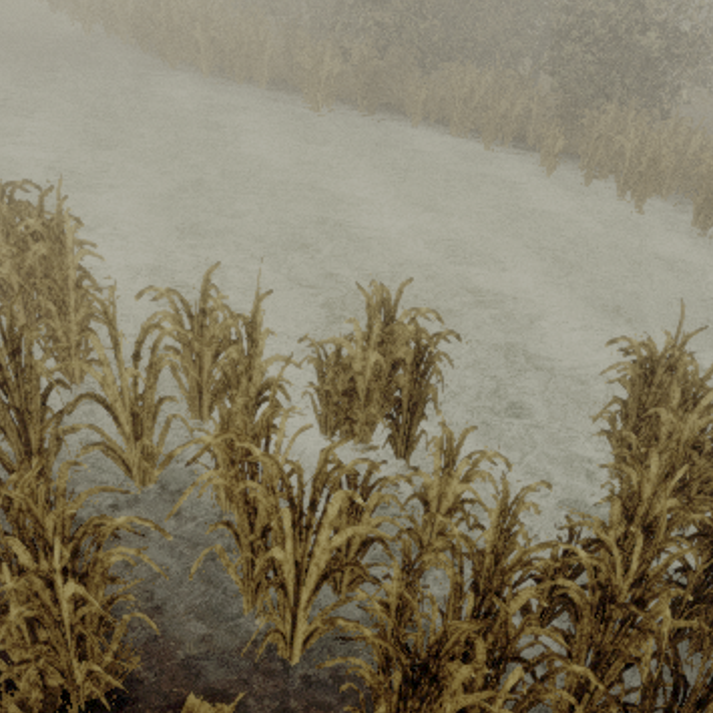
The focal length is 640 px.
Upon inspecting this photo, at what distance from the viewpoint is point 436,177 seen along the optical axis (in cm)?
1620

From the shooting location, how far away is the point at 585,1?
1881 centimetres

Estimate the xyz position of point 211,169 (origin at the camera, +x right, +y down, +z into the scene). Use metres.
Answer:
(-2.96, -3.88, 14.57)

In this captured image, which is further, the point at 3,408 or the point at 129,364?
the point at 129,364

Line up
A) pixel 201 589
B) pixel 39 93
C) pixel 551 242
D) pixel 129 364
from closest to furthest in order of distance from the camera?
pixel 201 589, pixel 129 364, pixel 551 242, pixel 39 93

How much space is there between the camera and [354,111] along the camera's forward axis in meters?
20.9

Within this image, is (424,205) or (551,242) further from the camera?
(424,205)

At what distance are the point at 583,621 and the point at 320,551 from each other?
5.50ft

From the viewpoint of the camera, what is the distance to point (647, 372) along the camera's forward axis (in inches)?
251

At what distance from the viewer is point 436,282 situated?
10918 millimetres

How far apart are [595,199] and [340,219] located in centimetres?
728

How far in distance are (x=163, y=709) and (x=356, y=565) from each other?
164cm

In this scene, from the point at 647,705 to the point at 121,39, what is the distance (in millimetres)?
26802

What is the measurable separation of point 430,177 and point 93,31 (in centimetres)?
1707

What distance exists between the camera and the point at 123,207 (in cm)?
1213

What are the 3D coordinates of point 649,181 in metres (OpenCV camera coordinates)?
(7.10, -4.15, 15.27)

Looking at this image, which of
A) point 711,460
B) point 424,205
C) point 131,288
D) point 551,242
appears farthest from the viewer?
point 424,205

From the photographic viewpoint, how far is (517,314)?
10189mm

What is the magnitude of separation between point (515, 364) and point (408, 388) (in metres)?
3.17

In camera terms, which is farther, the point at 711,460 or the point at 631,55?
the point at 631,55

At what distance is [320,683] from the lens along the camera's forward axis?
4.43 metres

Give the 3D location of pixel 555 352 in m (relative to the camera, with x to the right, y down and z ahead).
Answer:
(2.95, -0.04, 9.23)

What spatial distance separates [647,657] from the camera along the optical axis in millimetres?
3100
